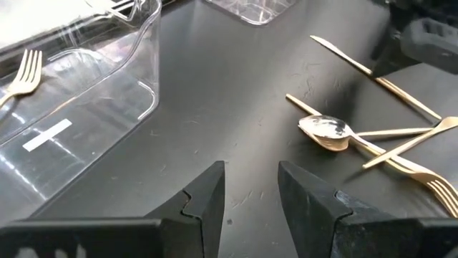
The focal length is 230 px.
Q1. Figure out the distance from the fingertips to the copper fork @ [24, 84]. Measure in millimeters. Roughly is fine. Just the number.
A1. 269

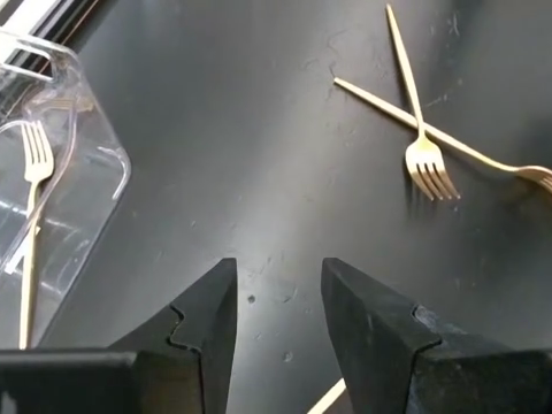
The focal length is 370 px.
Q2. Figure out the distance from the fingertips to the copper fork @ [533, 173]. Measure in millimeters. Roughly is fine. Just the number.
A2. 257

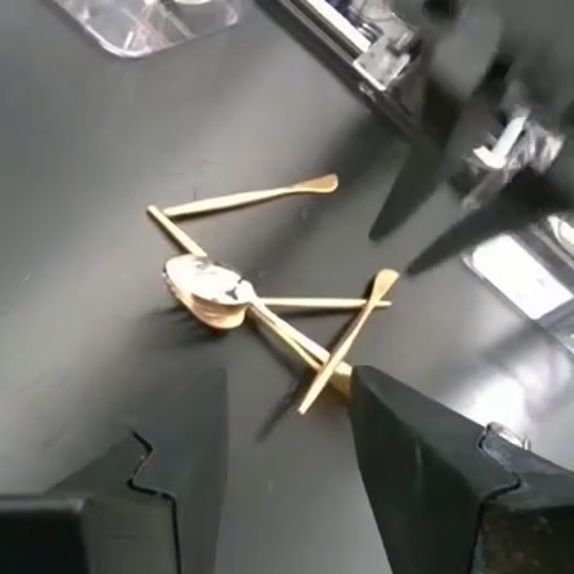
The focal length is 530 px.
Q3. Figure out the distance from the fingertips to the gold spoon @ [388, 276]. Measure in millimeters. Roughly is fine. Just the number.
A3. 359

